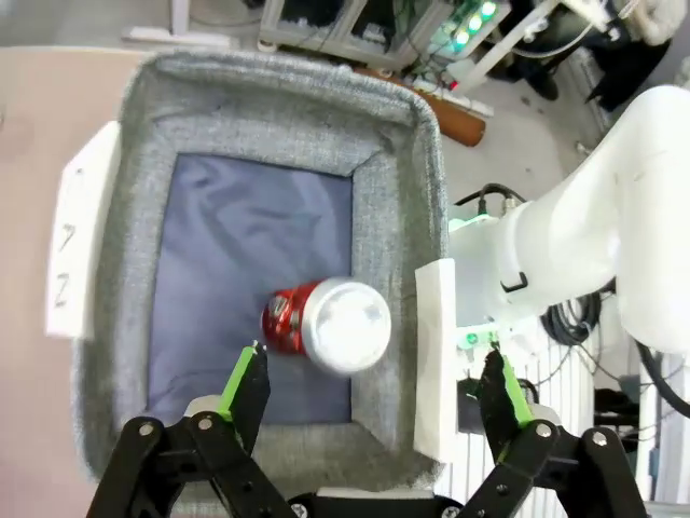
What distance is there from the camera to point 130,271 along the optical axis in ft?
0.84

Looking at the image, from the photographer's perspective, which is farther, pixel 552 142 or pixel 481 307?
pixel 552 142

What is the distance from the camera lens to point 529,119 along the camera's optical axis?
1.79 metres

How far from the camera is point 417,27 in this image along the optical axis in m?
1.23

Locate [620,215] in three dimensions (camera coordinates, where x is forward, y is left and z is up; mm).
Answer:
(252, -216, 39)

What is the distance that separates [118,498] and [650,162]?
1.131 feet

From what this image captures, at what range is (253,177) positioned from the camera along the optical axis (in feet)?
1.05

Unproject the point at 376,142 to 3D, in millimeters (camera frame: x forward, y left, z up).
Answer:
(326, -27, 105)

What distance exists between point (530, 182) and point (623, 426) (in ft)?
4.41

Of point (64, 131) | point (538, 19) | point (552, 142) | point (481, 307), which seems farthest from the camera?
point (552, 142)

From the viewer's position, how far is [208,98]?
0.27 meters

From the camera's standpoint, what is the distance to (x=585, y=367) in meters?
0.61

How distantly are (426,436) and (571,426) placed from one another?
506mm

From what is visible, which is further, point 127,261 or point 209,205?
point 209,205

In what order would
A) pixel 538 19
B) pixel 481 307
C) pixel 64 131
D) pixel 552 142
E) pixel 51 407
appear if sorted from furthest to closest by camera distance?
1. pixel 552 142
2. pixel 538 19
3. pixel 481 307
4. pixel 64 131
5. pixel 51 407

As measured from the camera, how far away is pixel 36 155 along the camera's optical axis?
258mm

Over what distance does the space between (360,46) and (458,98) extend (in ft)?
1.68

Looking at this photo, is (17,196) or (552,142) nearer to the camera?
(17,196)

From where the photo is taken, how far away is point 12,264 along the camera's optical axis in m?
0.23

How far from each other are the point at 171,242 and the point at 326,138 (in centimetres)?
15.2

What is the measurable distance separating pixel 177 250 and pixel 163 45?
140.1cm

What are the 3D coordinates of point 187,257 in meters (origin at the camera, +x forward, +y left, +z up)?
(0.286, 0.122, 0.006)

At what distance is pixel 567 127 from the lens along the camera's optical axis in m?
1.92
